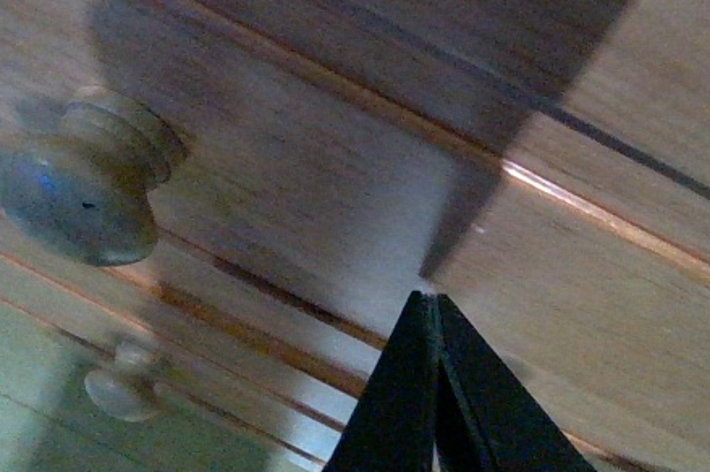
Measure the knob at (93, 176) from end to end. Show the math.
Actual size ~ 2.0 cm
Edge pixels: (4, 140), (146, 197)
Size in pixels = sqrt((146 - 4)**2 + (197 - 140)**2) = 153 px
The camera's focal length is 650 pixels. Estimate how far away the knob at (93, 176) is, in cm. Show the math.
Distance = focal length * actual size / size in pixels = 650 * 2.0 / 153 = 8.5 cm
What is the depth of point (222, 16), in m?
0.070
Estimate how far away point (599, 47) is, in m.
0.060
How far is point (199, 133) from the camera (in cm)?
8.7
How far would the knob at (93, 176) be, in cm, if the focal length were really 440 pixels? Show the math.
Distance = focal length * actual size / size in pixels = 440 * 2.0 / 153 = 5.8 cm
